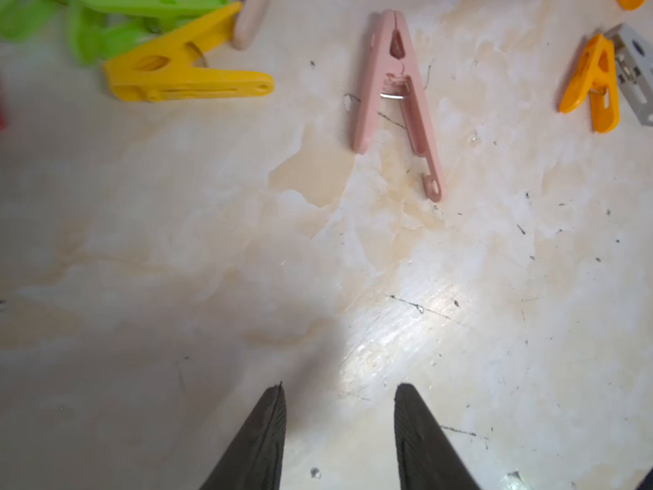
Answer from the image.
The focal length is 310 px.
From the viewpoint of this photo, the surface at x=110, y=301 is 11.1 centimetres away.
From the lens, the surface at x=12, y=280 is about 10.5 centimetres away.
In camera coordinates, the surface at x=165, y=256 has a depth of 11.5 centimetres.
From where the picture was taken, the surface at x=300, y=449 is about 12.4 centimetres away.
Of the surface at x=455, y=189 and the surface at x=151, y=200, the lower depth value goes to the surface at x=151, y=200.
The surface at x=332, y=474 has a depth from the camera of 12.7 centimetres.
